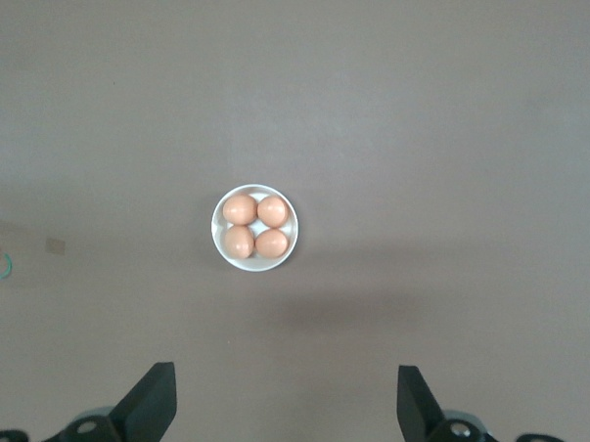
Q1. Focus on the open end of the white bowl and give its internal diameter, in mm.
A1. 112 mm.

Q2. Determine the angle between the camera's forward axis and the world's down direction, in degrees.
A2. 7°.

